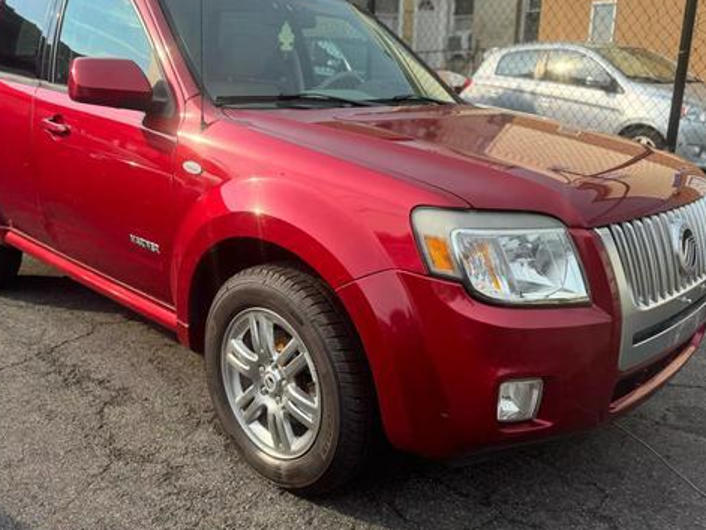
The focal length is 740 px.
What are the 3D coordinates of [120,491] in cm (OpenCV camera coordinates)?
(-84, 82, 264)

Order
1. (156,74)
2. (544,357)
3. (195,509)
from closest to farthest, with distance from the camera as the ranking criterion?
(544,357) < (195,509) < (156,74)

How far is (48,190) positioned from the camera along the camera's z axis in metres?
3.65

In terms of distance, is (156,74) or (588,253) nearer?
(588,253)

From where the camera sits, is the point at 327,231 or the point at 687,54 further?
the point at 687,54

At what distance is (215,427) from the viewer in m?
3.13

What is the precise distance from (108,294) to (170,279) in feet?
2.01

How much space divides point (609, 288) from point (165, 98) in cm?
185

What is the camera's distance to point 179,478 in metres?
2.74

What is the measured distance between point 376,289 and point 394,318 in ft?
0.33

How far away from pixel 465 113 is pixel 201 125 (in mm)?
1278

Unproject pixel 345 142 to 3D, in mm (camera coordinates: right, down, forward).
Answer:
(-27, -420, 2556)

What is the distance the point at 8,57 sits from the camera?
13.4 feet

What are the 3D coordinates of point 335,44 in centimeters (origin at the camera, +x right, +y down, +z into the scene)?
(-9, -110, 371)

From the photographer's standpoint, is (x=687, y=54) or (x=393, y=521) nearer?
(x=393, y=521)

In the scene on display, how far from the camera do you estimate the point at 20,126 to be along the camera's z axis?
378cm

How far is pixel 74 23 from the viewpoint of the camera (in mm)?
3607

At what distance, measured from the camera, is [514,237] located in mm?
2206

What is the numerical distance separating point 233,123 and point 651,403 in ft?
7.56

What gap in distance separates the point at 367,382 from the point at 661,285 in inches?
40.7

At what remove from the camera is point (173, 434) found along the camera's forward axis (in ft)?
10.0

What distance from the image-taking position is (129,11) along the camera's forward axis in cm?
325

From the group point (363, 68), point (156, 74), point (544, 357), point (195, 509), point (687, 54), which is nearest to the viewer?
point (544, 357)
